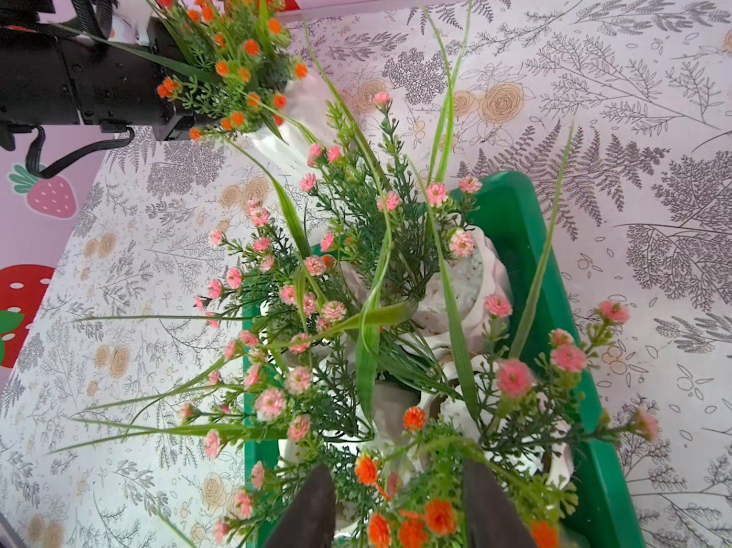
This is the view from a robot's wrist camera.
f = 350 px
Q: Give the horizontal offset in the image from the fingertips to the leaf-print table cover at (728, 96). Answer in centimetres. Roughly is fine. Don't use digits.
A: right: twenty-four centimetres
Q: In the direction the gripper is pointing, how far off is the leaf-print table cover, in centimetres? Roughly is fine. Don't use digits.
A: twenty-three centimetres
